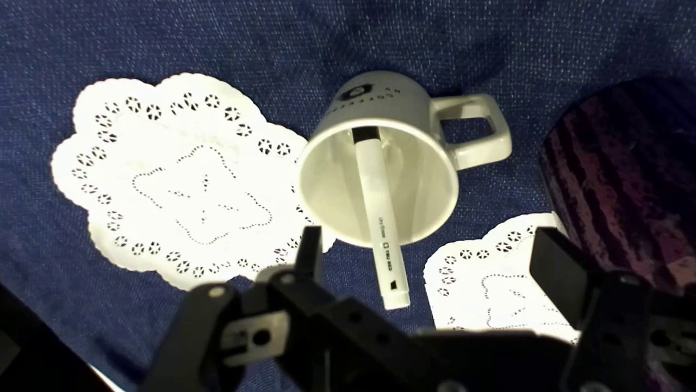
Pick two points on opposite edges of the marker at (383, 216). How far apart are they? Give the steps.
Actual span ≈ 1.7 cm
Opposite edges: (368, 220), (394, 215)
Span in the image = √((394 − 368)² + (220 − 215)²) = 26 px
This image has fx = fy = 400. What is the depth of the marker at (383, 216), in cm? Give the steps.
Distance from the camera = focal length × actual span / span in the image = 400 × 1.7 / 26 = 26.2 cm
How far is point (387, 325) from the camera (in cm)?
9.0
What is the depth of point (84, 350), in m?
0.568
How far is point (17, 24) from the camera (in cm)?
27.4
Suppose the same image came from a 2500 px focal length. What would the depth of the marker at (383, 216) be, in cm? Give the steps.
Distance from the camera = focal length × actual span / span in the image = 2500 × 1.7 / 26 = 163.5 cm
